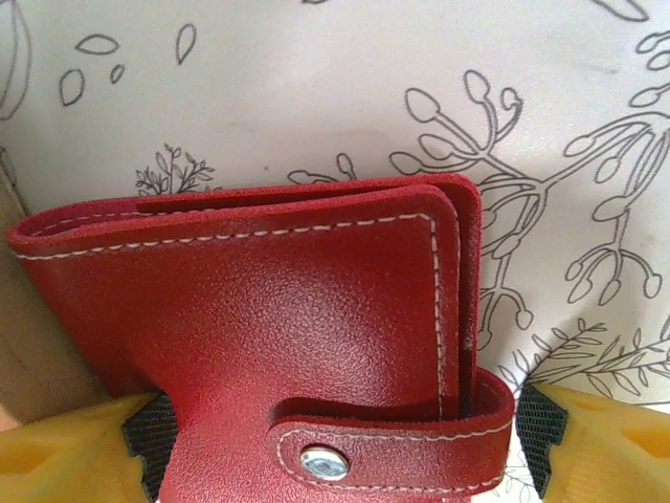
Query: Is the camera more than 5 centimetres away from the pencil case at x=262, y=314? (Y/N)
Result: Y
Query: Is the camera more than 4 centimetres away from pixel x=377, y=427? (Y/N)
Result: Y
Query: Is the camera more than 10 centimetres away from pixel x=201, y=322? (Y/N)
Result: N
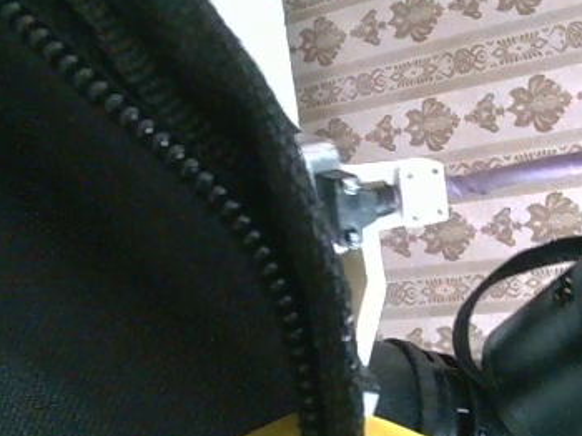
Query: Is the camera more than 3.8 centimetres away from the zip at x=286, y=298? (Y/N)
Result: Y
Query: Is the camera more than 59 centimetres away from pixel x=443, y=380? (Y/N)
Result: N
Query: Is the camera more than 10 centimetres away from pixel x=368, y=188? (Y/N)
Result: Y
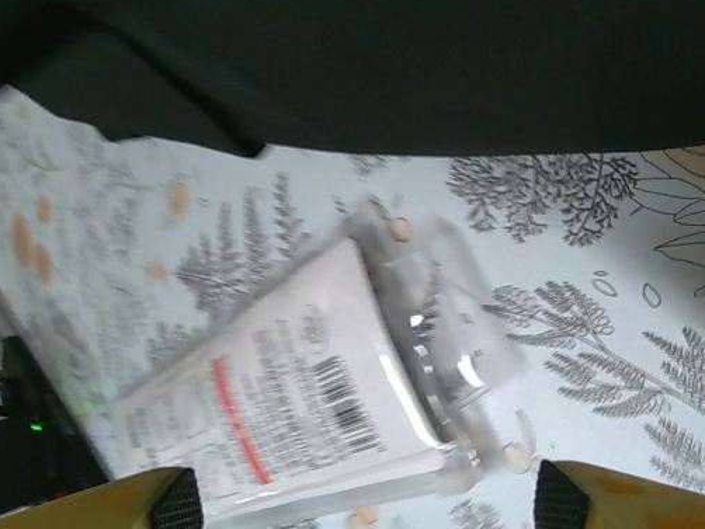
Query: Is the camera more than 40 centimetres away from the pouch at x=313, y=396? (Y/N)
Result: N
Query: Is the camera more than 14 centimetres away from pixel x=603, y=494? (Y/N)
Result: N
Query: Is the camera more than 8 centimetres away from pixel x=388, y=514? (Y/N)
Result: Y
